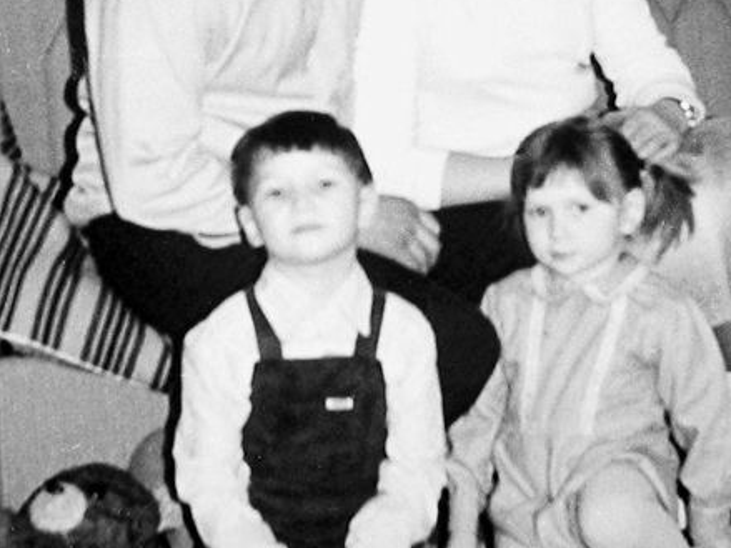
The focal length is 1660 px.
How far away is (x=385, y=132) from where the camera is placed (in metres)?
2.15

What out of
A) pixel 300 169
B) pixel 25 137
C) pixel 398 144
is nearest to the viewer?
pixel 300 169

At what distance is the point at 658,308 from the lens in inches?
77.1

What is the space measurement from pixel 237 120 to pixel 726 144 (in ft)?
2.04

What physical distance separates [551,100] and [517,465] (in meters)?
0.53

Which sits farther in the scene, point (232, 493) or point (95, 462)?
point (95, 462)

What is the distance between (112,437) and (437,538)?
1.48 feet

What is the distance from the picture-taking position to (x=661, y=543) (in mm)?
1904

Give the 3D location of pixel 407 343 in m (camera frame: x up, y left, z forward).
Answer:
(-0.08, -0.05, 1.87)

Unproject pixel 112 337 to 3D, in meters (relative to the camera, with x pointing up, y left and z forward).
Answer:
(-0.08, 0.32, 2.10)

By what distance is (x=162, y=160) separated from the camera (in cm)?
197

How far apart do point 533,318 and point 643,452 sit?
0.66ft

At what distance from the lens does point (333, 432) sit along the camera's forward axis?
1.85 m

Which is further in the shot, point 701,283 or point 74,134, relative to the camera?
point 74,134

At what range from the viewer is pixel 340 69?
2143 mm

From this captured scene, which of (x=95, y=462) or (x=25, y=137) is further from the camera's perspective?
(x=25, y=137)

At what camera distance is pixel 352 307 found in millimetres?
1864

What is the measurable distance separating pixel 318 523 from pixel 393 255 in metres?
0.36

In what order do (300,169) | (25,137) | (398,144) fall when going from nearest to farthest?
(300,169) → (398,144) → (25,137)

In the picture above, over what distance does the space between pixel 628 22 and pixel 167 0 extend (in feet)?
2.38

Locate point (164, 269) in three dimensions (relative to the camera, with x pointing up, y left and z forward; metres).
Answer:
(0.01, 0.24, 1.99)

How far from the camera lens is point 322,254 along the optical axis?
5.94 ft

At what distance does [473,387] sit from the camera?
77.8 inches
